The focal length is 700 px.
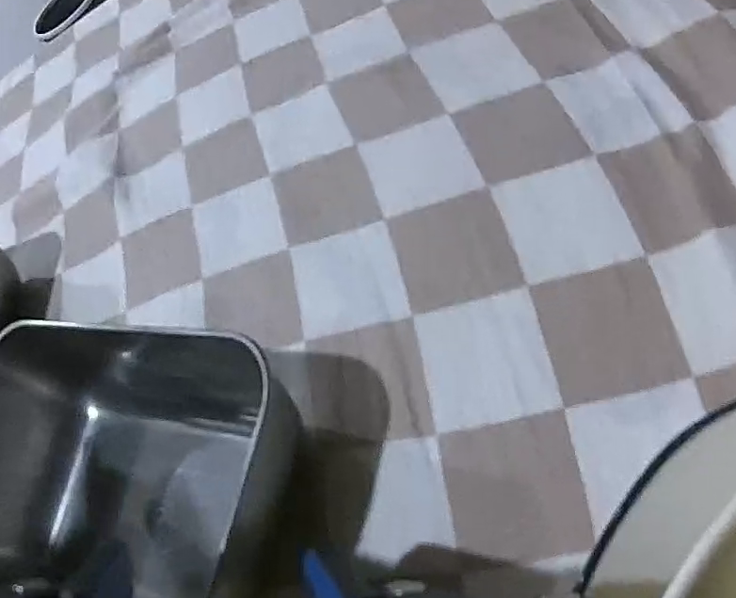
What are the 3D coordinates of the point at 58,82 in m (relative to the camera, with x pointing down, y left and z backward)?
(-0.145, 0.189, -0.403)

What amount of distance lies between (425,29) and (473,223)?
4.00 inches

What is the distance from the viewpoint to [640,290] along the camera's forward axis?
195mm

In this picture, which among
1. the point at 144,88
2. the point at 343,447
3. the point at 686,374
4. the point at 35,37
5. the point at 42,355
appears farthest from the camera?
the point at 35,37

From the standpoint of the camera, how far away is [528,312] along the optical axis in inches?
8.13

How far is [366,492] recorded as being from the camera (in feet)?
0.658

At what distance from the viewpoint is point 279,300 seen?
24.8cm

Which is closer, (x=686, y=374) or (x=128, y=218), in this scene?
(x=686, y=374)

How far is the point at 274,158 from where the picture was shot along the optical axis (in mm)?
283

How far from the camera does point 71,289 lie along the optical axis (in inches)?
11.88

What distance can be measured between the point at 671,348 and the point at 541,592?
75 millimetres

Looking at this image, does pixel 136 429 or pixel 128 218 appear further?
pixel 128 218

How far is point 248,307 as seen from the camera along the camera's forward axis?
25.2cm

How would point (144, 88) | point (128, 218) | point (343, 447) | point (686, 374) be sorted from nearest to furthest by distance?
point (686, 374)
point (343, 447)
point (128, 218)
point (144, 88)

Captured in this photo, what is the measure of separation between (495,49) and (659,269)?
11.2cm

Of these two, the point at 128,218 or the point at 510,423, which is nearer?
the point at 510,423

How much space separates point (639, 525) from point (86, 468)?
206 millimetres

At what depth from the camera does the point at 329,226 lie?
0.831 ft

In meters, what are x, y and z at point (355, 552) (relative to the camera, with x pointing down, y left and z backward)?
(0.072, 0.002, -0.193)

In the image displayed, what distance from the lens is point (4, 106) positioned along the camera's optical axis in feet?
1.409

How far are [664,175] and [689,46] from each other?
0.058 meters

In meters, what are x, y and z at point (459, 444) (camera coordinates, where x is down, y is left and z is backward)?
(0.040, -0.027, -0.197)

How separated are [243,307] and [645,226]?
0.143 meters
